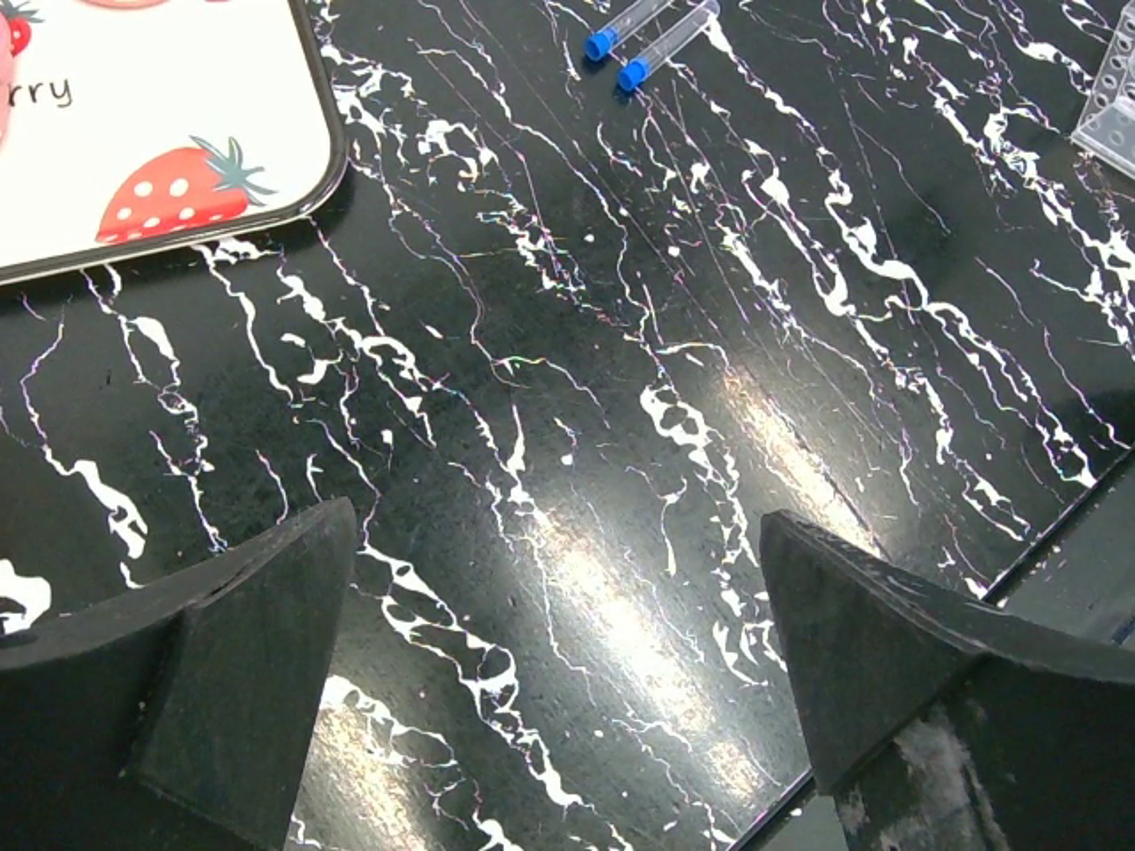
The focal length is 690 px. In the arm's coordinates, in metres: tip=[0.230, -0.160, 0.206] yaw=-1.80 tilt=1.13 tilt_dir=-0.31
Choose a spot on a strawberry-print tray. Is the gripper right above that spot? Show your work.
Strawberry-print tray: at (174, 123)
Going straight down, the gripper lands at: (495, 570)
Offset right in the image ≈ -0.175 m
Offset up in the image ≈ 0.223 m
Image right, in the arm's axes = (cos(yaw), sin(yaw)) = (cos(-1.80), sin(-1.80)) = (-0.227, -0.974)
Image up, in the arm's axes = (-sin(yaw), cos(yaw)) = (0.974, -0.227)
Move = offset right * image right + offset up * image up = -0.175 * (-0.227, -0.974) + 0.223 * (0.974, -0.227) = (0.257, 0.120) m
New position = tip + move = (0.230, -0.160) + (0.257, 0.120) = (0.487, -0.040) m
Length of the move = sqrt(0.257^2 + 0.120^2) = 0.284 m
Lined up (within 0.02 m)? 0.284 >= 0.02, so no
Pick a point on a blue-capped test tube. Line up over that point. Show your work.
Blue-capped test tube: at (632, 75)
Going straight down, the gripper lands at: (495, 570)
Offset right in the image ≈ 0.067 m
Offset up in the image ≈ 0.284 m
Image right, in the arm's axes = (cos(yaw), sin(yaw)) = (cos(-1.80), sin(-1.80)) = (-0.227, -0.974)
Image up, in the arm's axes = (-sin(yaw), cos(yaw)) = (0.974, -0.227)
Move = offset right * image right + offset up * image up = 0.067 * (-0.227, -0.974) + 0.284 * (0.974, -0.227) = (0.261, -0.130) m
New position = tip + move = (0.230, -0.160) + (0.261, -0.130) = (0.491, -0.290) m
Length of the move = sqrt(0.261^2 + (-0.130)^2) = 0.292 m
Lined up before the move (within 0.02 m)? 0.292 >= 0.02, so no
